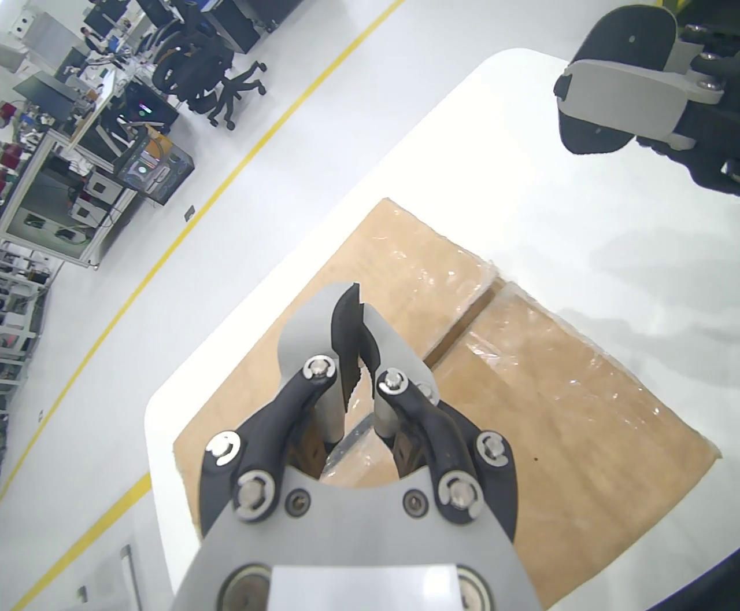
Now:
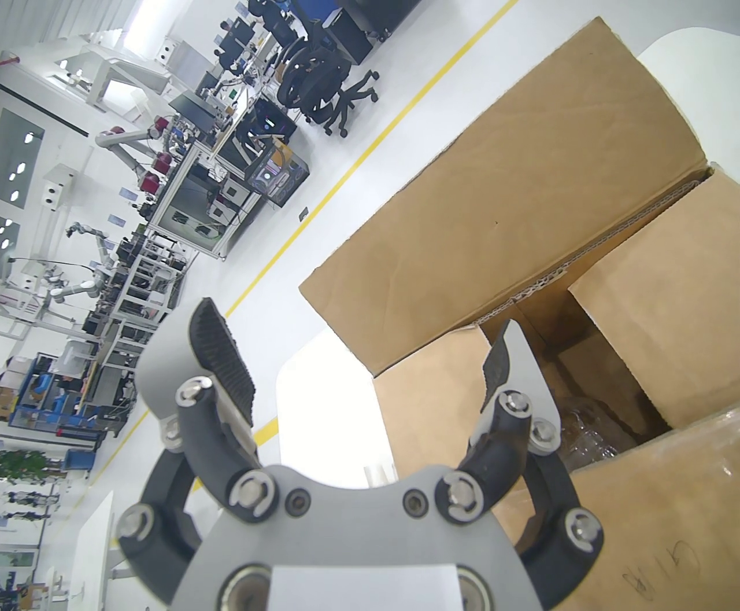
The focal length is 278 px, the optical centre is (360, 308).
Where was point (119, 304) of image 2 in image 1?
out of view
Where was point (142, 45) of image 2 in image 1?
out of view
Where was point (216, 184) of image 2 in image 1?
[80, 179]
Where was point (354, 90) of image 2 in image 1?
[239, 80]
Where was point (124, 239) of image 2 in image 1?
out of view
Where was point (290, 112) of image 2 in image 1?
[171, 98]
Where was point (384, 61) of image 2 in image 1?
[271, 52]
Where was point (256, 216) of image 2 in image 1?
[133, 215]
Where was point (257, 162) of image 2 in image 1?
[128, 154]
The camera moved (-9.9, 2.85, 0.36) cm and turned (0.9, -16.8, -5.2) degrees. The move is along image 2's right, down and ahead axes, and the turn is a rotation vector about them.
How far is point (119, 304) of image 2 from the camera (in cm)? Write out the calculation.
Match in image 1: out of view, so can't triangulate
Depth: about 393.7 cm
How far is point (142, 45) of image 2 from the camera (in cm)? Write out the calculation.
Match in image 1: out of view, so can't triangulate
Depth: about 469.0 cm
